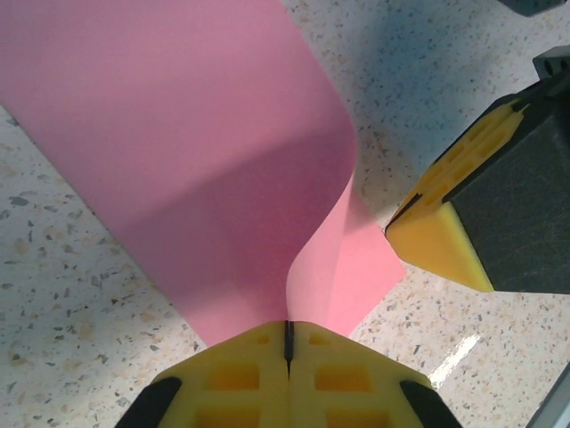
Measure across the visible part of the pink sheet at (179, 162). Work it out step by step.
Real size ~ 11.4 cm
Edge pixels: (106, 225), (310, 52)
Size in pixels = sqrt((310 - 106)**2 + (225 - 52)**2) = 267 px
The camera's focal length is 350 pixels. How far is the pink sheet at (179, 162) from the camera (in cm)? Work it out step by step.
Depth = focal length * real size / size in pixels = 350 * 11.4 / 267 = 14.9 cm
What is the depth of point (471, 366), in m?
0.194
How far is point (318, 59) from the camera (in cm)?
16.0
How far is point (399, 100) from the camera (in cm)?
17.8
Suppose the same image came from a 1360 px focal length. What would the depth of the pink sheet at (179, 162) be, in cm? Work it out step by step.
Depth = focal length * real size / size in pixels = 1360 * 11.4 / 267 = 58.1 cm
